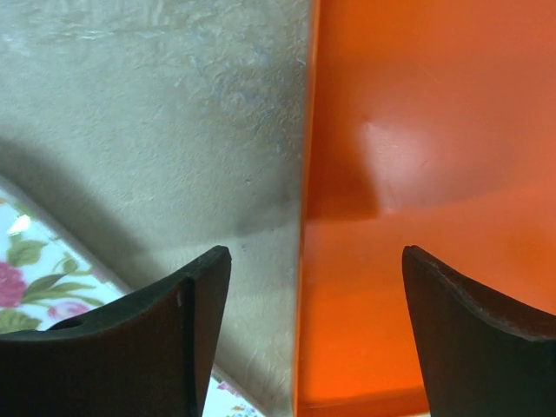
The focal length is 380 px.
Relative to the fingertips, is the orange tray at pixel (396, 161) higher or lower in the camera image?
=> Higher.
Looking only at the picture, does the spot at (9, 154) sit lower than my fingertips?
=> No.
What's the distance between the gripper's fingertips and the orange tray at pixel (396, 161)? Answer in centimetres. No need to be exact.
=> Roughly 5 cm.
